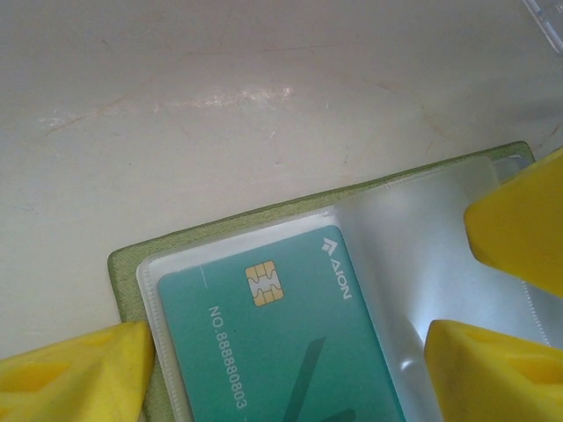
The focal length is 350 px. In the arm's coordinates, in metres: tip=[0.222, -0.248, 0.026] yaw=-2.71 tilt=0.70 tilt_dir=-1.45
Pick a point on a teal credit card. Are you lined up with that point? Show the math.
Teal credit card: at (274, 338)
Spot straight below the gripper: (287, 339)
Error right in the picture ≈ -0.004 m
Error up in the picture ≈ 0.000 m
Picture right, in the arm's axes = (cos(yaw), sin(yaw)) = (cos(-2.71), sin(-2.71)) = (-0.908, -0.418)
Picture up, in the arm's axes = (-sin(yaw), cos(yaw)) = (0.418, -0.908)
Move = error right · picture right + error up · picture up = -0.004 · (-0.908, -0.418) + 0.000 · (0.418, -0.908) = (0.004, 0.002) m
Goal = tip + move = (0.222, -0.248) + (0.004, 0.002) = (0.226, -0.246) m
Distance to move = √(0.004² + 0.002²) = 0.004 m
Lined up (within 0.02 m)? 0.004 < 0.02, so yes
